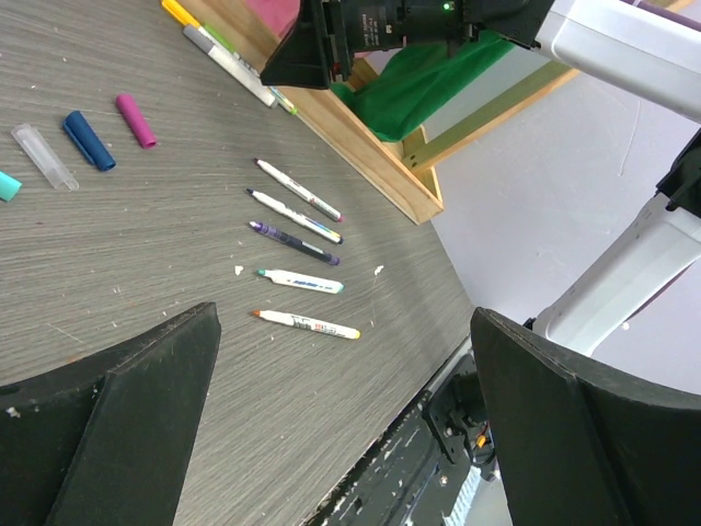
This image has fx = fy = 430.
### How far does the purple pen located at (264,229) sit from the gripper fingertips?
I'd put it at 26.3 centimeters.

